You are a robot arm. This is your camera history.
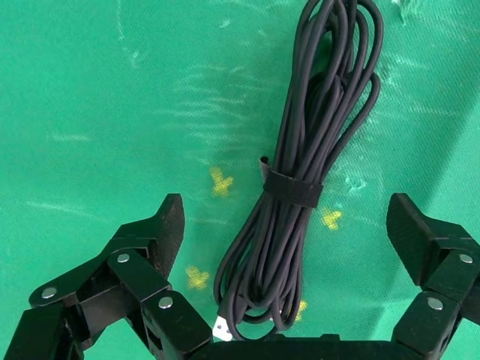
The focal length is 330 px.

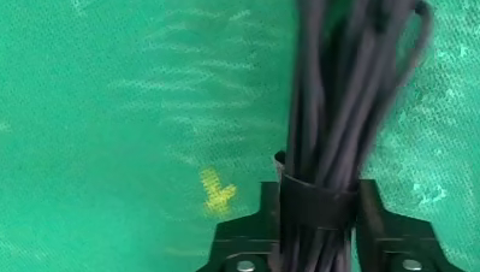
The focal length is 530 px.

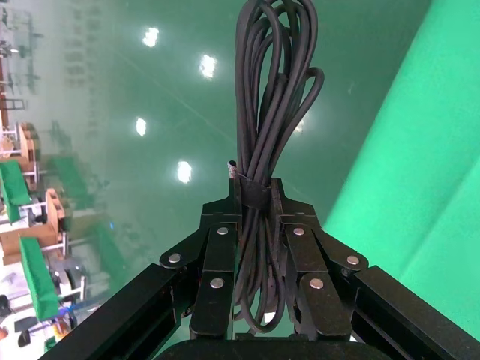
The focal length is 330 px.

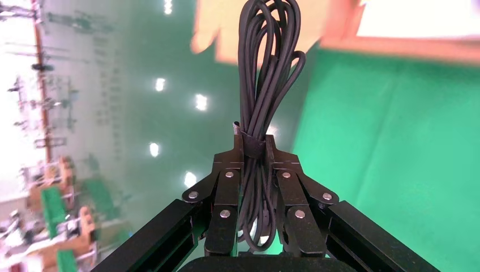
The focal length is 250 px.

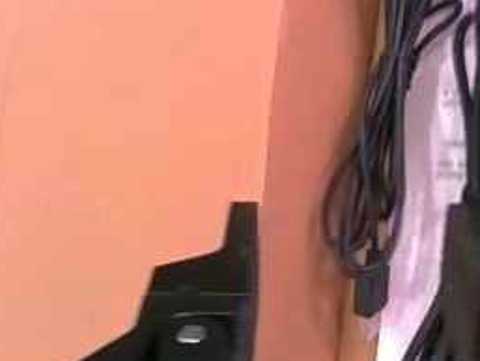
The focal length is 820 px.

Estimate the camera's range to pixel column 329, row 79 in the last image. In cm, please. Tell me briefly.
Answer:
30.2 centimeters.
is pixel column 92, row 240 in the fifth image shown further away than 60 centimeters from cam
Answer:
No.
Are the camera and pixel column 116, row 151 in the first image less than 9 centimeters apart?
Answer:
No.
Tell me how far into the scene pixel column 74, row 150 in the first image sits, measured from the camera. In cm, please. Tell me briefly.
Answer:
Close to 18.8 centimeters.
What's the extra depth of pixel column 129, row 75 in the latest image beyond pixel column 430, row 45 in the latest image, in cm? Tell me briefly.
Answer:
Close to 6.4 centimeters.
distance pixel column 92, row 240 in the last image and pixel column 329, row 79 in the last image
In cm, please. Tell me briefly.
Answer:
Around 13.1 centimeters.
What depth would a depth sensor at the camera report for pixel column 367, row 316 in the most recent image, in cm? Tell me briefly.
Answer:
29.5 centimeters or so.
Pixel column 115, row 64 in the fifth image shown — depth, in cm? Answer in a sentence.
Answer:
It's about 36.0 centimeters away.
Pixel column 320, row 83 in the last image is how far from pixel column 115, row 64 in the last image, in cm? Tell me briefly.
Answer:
Around 10.4 centimeters, point to point.
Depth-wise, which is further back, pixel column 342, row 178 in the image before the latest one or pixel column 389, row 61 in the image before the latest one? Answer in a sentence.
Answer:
Pixel column 342, row 178 in the image before the latest one is the more distant one.
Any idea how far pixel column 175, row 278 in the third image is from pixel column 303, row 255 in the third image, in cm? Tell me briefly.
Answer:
approx 4.1 centimeters
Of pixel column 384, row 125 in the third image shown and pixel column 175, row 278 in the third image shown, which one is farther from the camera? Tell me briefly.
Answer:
pixel column 384, row 125 in the third image shown
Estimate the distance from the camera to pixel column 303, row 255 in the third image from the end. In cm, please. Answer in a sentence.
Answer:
That's 10.7 centimeters.
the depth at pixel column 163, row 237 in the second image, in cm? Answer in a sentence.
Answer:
That's 19.1 centimeters.
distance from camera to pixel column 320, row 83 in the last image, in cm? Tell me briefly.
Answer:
29.9 centimeters.
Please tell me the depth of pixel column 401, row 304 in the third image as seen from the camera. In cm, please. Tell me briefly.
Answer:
Roughly 8.9 centimeters.
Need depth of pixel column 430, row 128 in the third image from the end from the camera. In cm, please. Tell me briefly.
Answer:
Close to 35.4 centimeters.
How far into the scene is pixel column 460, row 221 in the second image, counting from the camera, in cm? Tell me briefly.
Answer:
Close to 17.7 centimeters.
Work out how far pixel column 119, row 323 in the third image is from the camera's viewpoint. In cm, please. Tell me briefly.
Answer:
Depth: 8.1 centimeters.
